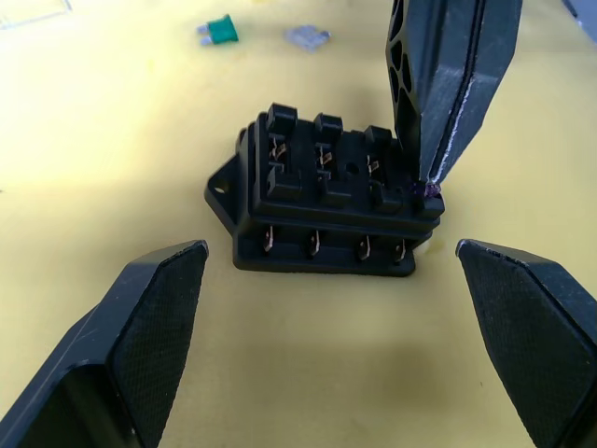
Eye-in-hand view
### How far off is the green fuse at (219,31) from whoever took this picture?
0.190 metres

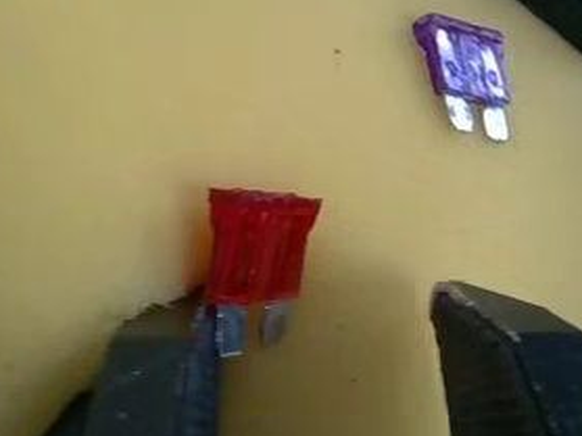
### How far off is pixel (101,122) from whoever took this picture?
0.091 metres

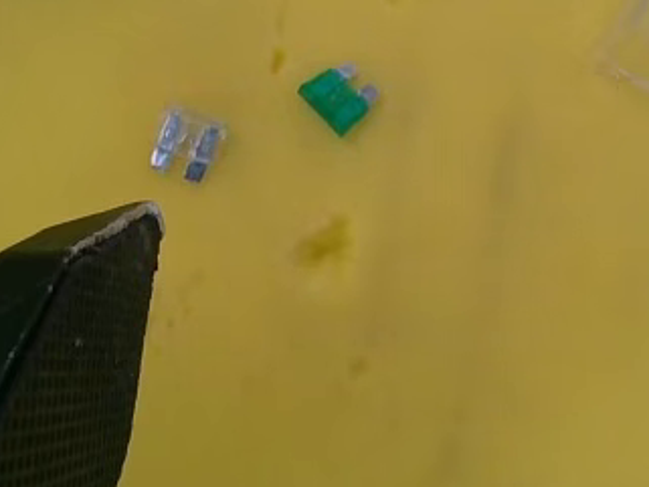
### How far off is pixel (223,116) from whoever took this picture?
0.218 metres

